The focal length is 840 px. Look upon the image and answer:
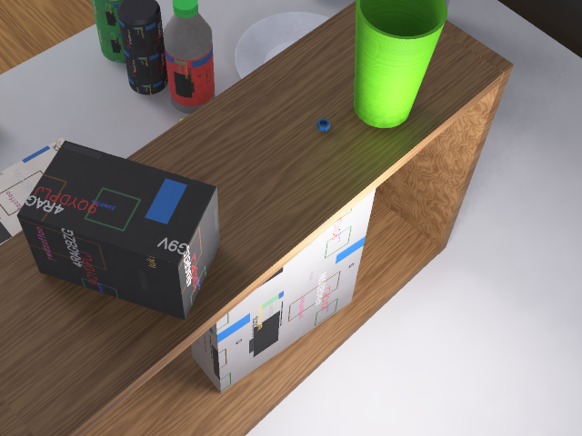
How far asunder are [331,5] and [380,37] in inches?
26.03

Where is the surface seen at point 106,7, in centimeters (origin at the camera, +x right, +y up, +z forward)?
(-23.7, 27.0, 108.2)

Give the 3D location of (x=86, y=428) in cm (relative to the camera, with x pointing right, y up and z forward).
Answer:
(-13.7, -14.1, 56.6)

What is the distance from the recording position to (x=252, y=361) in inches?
34.79

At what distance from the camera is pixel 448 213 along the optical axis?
94.8 cm

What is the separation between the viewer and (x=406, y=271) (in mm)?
985

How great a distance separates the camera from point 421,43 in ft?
2.038

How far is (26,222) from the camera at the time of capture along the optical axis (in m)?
0.561

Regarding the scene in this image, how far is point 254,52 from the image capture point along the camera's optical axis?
1.178 m

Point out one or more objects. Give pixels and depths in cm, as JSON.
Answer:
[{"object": "cup", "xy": [393, 56], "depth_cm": 63.2}, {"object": "can", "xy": [143, 44], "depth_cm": 105.8}, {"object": "bottle", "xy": [189, 57], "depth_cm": 103.7}]

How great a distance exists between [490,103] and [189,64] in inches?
16.26

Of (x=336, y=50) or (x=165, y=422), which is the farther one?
(x=165, y=422)

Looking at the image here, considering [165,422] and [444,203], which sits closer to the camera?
[165,422]

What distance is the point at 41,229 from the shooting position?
56.2 centimetres

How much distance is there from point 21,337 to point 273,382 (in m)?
0.365

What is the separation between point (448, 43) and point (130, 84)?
51.3cm

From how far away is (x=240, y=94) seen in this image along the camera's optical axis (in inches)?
28.64
